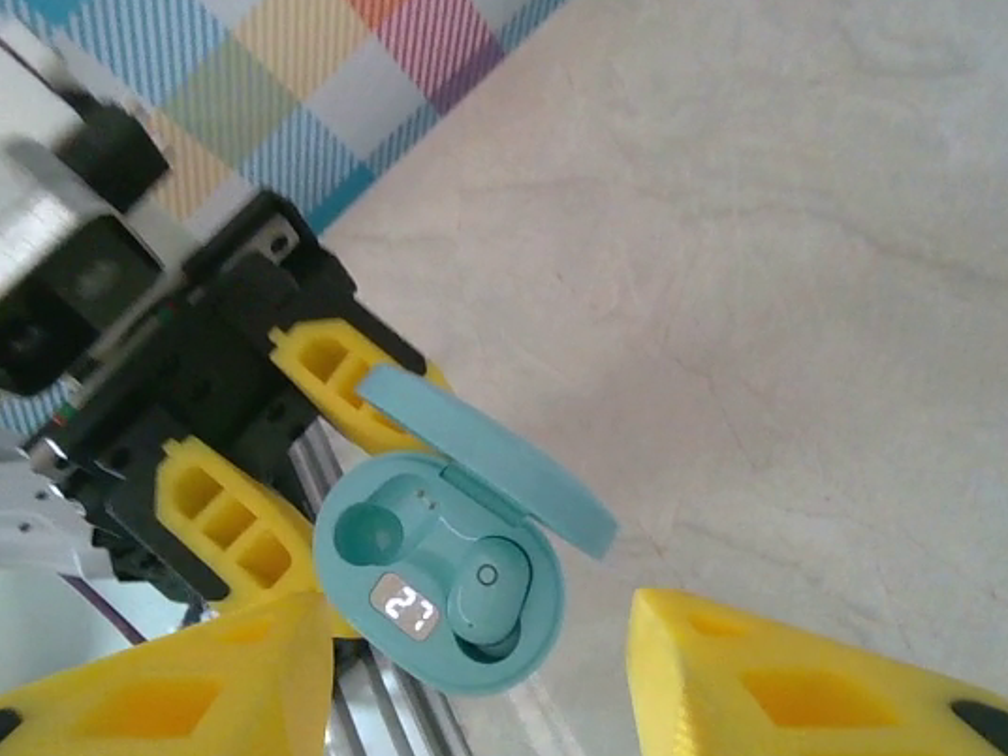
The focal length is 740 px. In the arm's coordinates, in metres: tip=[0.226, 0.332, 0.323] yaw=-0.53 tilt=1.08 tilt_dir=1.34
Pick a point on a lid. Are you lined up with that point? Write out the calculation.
Lid: at (508, 465)
Spot straight below the gripper: (810, 745)
Error right in the picture ≈ -0.005 m
Error up in the picture ≈ 0.031 m
Picture right, in the arm's axes = (cos(yaw), sin(yaw)) = (cos(-0.53), sin(-0.53)) = (0.863, -0.506)
Picture up, in the arm's axes = (-sin(yaw), cos(yaw)) = (0.506, 0.863)
Move = error right × picture right + error up × picture up = -0.005 × (0.863, -0.506) + 0.031 × (0.506, 0.863) = (0.011, 0.029) m
New position = tip + move = (0.226, 0.332) + (0.011, 0.029) = (0.237, 0.361) m
Length of the move = √(0.011² + 0.029²) = 0.031 m
Lined up (within 0.02 m)? 0.031 ≥ 0.02, so no
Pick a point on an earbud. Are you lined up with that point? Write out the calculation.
Earbud: at (488, 593)
Spot straight below the gripper: (810, 745)
Error right in the picture ≈ -0.023 m
Error up in the picture ≈ 0.016 m
Picture right, in the arm's axes = (cos(yaw), sin(yaw)) = (cos(-0.53), sin(-0.53)) = (0.863, -0.506)
Picture up, in the arm's axes = (-sin(yaw), cos(yaw)) = (0.506, 0.863)
Move = error right × picture right + error up × picture up = -0.023 × (0.863, -0.506) + 0.016 × (0.506, 0.863) = (-0.012, 0.025) m
New position = tip + move = (0.226, 0.332) + (-0.012, 0.025) = (0.214, 0.357) m
Length of the move = √((-0.012)² + 0.025²) = 0.028 m
Lined up (within 0.02 m)? 0.028 ≥ 0.02, so no
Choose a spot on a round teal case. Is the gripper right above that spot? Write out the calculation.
Round teal case: at (433, 555)
Spot straight below the gripper: (810, 745)
Error right in the picture ≈ -0.036 m
Error up in the picture ≈ 0.025 m
Picture right, in the arm's axes = (cos(yaw), sin(yaw)) = (cos(-0.53), sin(-0.53)) = (0.863, -0.506)
Picture up, in the arm's axes = (-sin(yaw), cos(yaw)) = (0.506, 0.863)
Move = error right × picture right + error up × picture up = -0.036 × (0.863, -0.506) + 0.025 × (0.506, 0.863) = (-0.018, 0.040) m
New position = tip + move = (0.226, 0.332) + (-0.018, 0.040) = (0.208, 0.372) m
Length of the move = √((-0.018)² + 0.040²) = 0.044 m
Lined up (within 0.02 m)? 0.044 ≥ 0.02, so no
